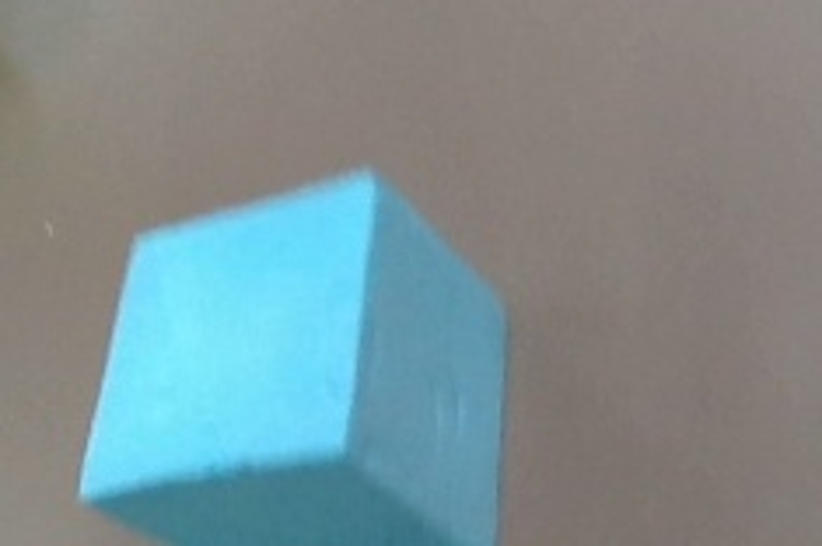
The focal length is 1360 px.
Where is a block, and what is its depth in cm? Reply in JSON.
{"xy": [295, 432], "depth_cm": 24.0}
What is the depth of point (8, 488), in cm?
35.5
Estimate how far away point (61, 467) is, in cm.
35.0
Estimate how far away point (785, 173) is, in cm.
29.9
